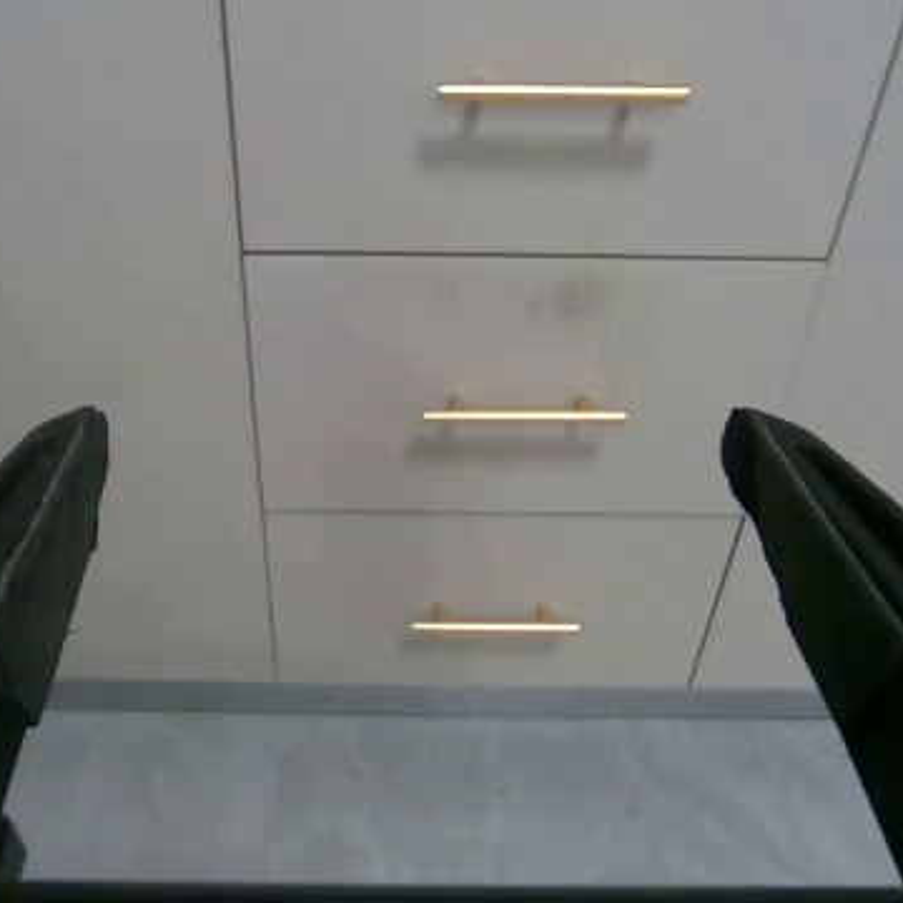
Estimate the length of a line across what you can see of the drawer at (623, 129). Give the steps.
Physical span ≈ 41.9 cm
Opposite edges: (237, 129), (866, 129)
Span in the image = 866 − 237 = 629 px
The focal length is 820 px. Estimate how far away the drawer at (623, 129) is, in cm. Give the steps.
Depth = focal length × physical span / span in the image = 820 × 41.9 / 629 = 54.6 cm
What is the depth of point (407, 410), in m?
0.66
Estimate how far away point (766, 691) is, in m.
0.88
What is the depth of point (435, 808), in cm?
79.9
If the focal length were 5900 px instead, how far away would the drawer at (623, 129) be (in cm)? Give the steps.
Depth = focal length × physical span / span in the image = 5900 × 41.9 / 629 = 393.0 cm
